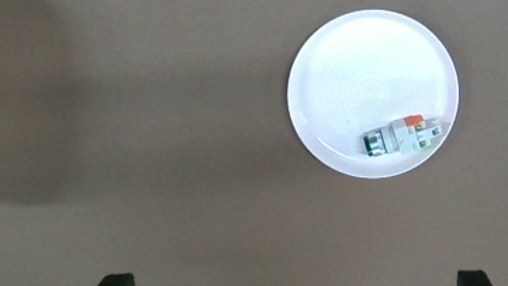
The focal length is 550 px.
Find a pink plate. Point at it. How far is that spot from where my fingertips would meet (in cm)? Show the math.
Where the fingertips would meet: pixel (296, 282), depth ≈ 16.4 cm
Pink plate: pixel (351, 75), depth ≈ 60.0 cm
Ahead = object depth - fingertip depth = 60.0 - 16.4 = 43.6 cm
Right of the fingertips ≈ 3.1 cm
Down from the fingertips ≈ -6.9 cm
Distance = √(ahead² + right² + down²) = √(43.6² + 3.1² + (-6.9)²) = 44.3 cm
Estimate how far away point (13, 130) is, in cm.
62.6
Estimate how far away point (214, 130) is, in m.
0.618
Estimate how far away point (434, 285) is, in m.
0.636
